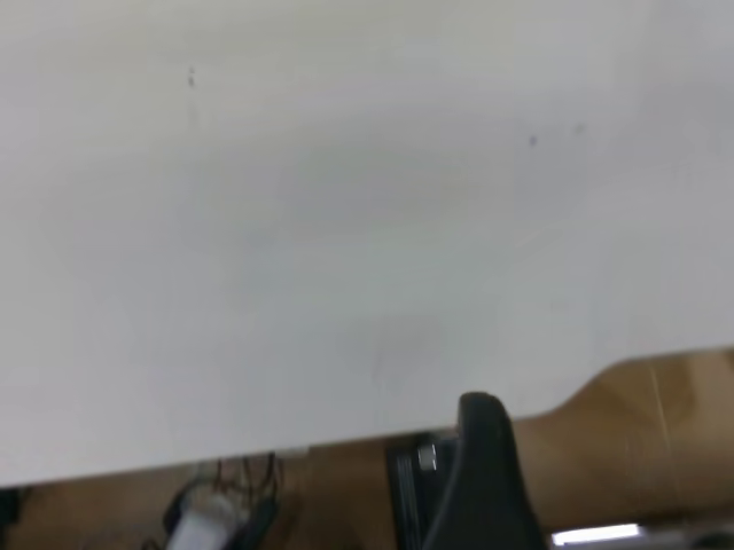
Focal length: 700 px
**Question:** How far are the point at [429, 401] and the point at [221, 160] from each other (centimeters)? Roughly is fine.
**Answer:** Approximately 19 cm

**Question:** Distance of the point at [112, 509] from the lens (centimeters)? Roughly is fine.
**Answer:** Approximately 105 cm

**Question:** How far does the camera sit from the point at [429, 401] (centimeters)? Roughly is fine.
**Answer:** Approximately 40 cm

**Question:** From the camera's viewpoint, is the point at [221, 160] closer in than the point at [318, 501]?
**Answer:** Yes

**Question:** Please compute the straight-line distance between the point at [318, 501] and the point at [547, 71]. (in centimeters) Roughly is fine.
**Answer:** Approximately 79 cm

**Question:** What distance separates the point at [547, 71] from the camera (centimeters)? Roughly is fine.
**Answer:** Approximately 43 cm

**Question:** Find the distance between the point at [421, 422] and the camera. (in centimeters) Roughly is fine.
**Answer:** Approximately 39 cm

